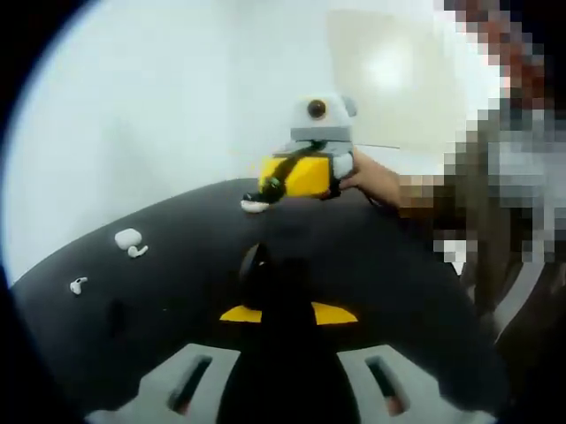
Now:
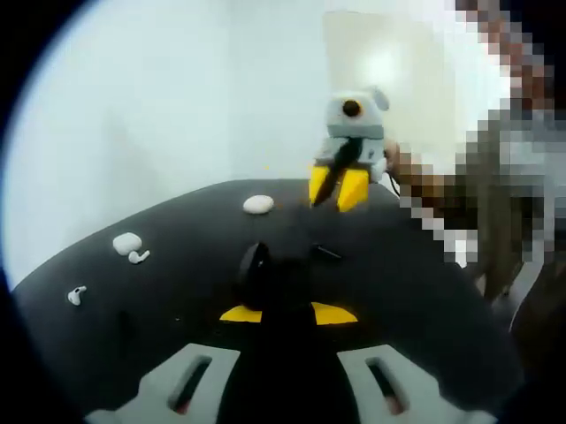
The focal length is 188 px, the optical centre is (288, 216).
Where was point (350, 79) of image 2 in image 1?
[353, 80]
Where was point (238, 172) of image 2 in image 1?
[240, 171]
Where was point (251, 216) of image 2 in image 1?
[251, 215]
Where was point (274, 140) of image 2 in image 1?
[276, 140]
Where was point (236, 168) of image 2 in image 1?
[238, 167]
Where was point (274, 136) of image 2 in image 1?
[276, 136]
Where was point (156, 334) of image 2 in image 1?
on the gripper
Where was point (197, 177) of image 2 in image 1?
[199, 175]
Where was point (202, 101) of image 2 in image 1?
[204, 100]
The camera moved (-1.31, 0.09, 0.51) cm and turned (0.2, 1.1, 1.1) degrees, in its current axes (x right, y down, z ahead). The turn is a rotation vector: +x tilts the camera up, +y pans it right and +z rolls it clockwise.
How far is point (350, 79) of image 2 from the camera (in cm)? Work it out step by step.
Same point in image 1: (353, 80)
Lens distortion: too large to triangulate
Estimated depth ≈ 59.6 cm
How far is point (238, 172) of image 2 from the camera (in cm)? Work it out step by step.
Same point in image 1: (240, 171)
Lens distortion: small
Without the rotation = (240, 171) rotated by (-0.2, -1.1, -1.1) degrees = (235, 172)
Parallax in x = 235 − 238 = -3 px, too small to triangulate
Estimated depth ≈ 86.4 cm
